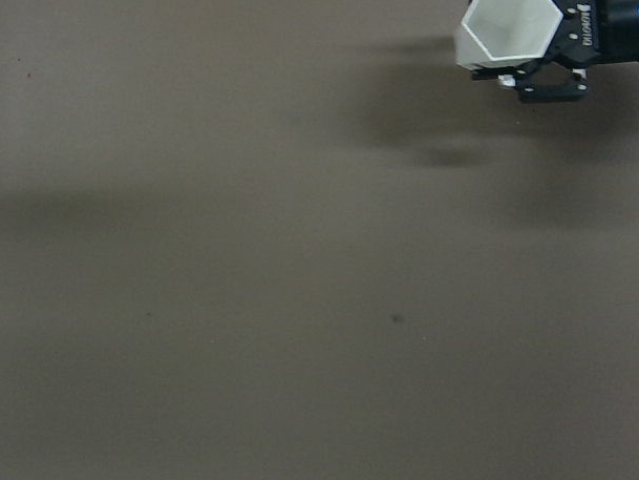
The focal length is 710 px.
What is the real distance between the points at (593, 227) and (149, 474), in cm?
59.1
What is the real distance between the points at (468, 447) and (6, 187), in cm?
61.9
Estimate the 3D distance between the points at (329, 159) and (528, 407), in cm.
36.9
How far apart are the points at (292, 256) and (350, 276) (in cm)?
7.3
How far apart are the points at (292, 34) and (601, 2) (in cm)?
34.5
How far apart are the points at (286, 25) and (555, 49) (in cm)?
31.6
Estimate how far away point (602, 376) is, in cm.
83.7
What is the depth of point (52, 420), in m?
0.823
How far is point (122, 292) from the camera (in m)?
0.840
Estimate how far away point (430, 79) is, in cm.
85.9
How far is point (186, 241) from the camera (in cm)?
84.4
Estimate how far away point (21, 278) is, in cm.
84.1
